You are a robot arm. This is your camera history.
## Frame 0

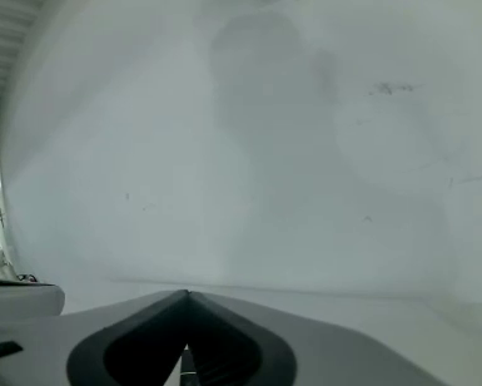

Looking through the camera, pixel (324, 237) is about 297 millimetres away.
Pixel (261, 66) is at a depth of 293 millimetres.
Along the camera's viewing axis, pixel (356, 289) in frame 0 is 282 millimetres out.
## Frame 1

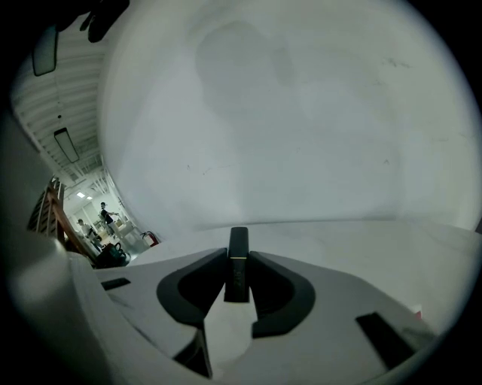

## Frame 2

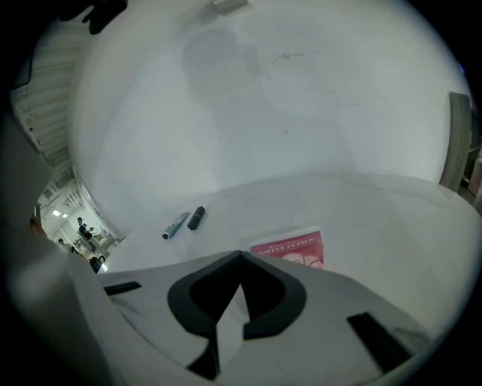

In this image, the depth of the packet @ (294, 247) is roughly 123 millimetres.
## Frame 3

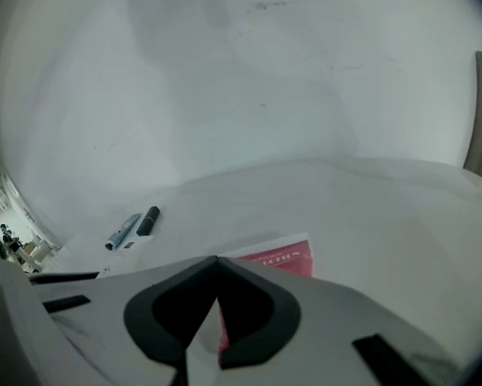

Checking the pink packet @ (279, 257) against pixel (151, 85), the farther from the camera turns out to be pixel (151, 85).
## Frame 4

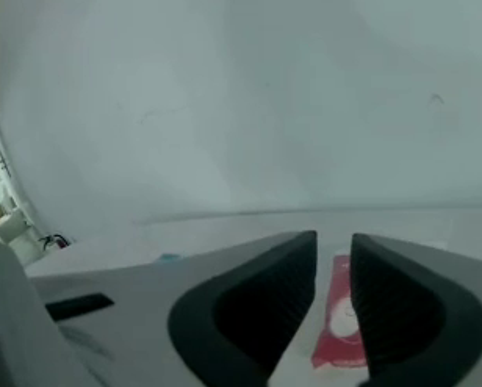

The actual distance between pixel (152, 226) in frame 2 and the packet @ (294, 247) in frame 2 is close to 493 millimetres.
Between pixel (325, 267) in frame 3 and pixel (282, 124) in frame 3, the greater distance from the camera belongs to pixel (282, 124) in frame 3.
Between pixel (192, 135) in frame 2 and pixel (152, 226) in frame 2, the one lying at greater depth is pixel (152, 226) in frame 2.
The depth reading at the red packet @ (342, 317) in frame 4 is 186 millimetres.
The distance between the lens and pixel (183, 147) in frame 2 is 344 millimetres.
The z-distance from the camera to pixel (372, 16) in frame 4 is 145 millimetres.
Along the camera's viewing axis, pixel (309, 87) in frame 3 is 227 millimetres out.
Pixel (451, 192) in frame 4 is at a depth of 192 millimetres.
